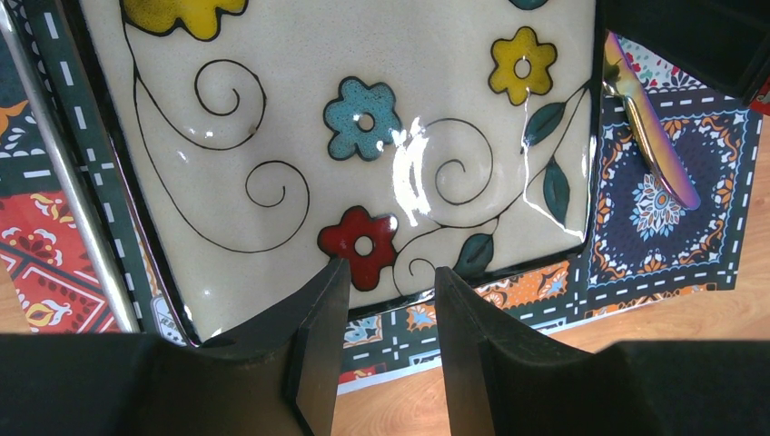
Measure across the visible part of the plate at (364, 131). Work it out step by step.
Actual size ≈ 21.4 cm
Opposite edges: (123, 171), (592, 171)
Size in pixels = 592 − 123 = 469 px
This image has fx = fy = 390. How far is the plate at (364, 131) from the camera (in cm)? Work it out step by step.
Depth = focal length × actual size ÷ size in pixels = 390 × 21.4 ÷ 469 = 17.8 cm
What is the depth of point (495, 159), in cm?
19.4
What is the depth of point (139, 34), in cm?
13.9
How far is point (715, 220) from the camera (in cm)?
25.6
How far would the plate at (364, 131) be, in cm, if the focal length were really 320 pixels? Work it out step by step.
Depth = focal length × actual size ÷ size in pixels = 320 × 21.4 ÷ 469 = 14.6 cm
